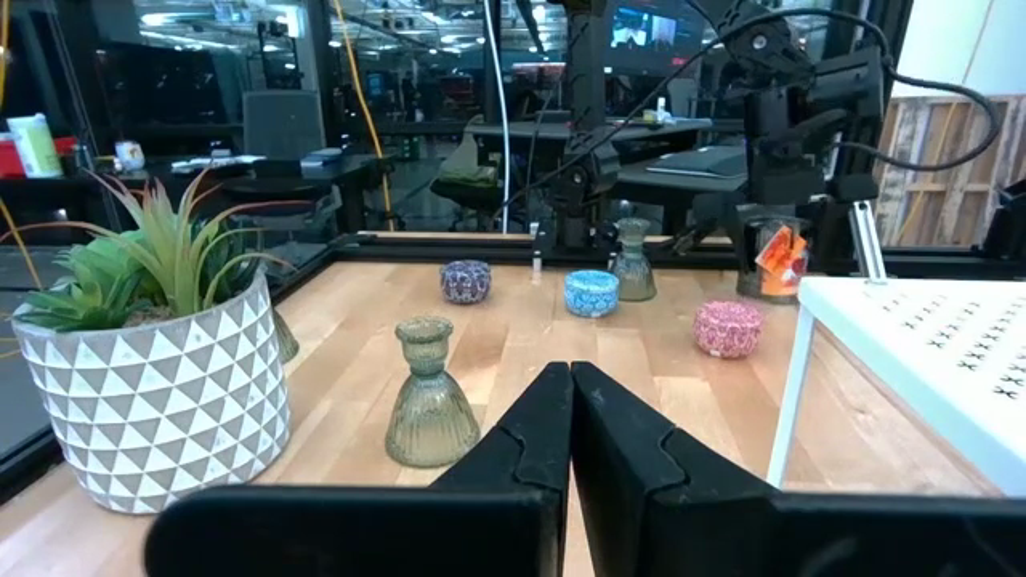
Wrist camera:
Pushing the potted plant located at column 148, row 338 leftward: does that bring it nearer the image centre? No
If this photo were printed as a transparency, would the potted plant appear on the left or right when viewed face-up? Left
